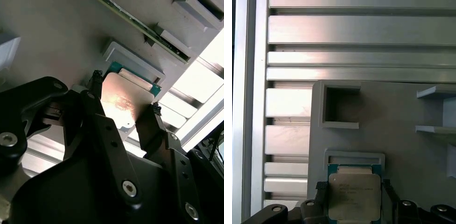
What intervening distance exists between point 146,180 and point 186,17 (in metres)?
0.14

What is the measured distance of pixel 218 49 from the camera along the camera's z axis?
0.17 metres

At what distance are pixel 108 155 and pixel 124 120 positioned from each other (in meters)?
0.09

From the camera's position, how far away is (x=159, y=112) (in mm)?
144

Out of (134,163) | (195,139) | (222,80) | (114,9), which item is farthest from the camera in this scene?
(195,139)

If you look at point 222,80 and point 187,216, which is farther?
point 222,80

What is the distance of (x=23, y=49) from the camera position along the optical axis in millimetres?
162

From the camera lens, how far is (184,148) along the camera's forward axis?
23.8cm

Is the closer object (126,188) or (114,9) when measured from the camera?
(126,188)

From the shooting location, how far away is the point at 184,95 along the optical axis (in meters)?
0.20

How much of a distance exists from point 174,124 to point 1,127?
0.19m

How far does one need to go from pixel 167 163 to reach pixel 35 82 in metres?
0.08

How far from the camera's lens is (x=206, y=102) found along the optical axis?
20.3 cm

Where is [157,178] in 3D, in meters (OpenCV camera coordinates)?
(0.020, 0.030, 0.082)

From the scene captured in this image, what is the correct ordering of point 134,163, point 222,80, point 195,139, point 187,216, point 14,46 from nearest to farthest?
point 187,216 → point 134,163 → point 14,46 → point 222,80 → point 195,139

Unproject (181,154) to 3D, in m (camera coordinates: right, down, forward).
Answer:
(0.038, 0.023, 0.101)

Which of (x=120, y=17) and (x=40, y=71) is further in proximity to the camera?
(x=40, y=71)

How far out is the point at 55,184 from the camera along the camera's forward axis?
60mm

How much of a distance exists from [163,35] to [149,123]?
6.6 centimetres

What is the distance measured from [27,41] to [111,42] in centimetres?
7.4

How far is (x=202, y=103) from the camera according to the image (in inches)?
8.06

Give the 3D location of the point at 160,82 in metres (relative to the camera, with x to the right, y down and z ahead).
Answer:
(0.044, -0.027, 0.168)

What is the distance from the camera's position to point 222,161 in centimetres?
113.7
